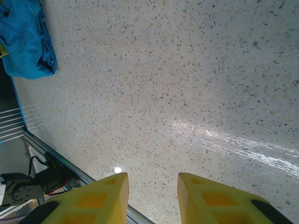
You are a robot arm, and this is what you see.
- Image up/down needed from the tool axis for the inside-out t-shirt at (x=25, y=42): up
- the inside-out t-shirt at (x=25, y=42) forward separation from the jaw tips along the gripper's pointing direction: 0.295 meters
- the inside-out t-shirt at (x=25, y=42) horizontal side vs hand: left
